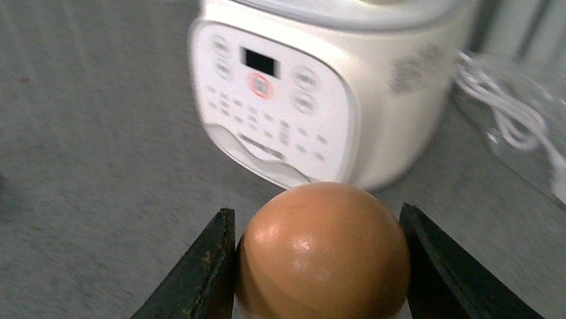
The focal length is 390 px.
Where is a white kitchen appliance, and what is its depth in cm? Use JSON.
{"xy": [331, 25], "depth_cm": 24.5}
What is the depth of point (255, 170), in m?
0.36
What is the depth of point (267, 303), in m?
0.08
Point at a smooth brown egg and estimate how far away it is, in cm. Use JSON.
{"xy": [322, 279], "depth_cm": 7.8}
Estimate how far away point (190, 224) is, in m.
0.34
